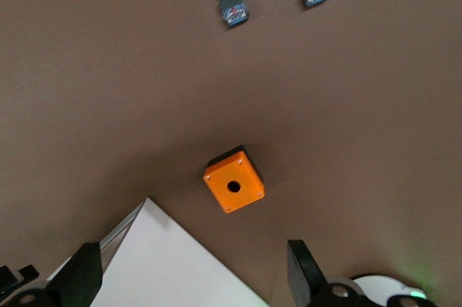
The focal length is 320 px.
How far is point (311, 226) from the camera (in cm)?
59.3
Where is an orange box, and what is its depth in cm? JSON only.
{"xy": [231, 177], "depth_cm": 50.8}
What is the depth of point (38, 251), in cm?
68.9
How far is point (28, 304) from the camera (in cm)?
10.0
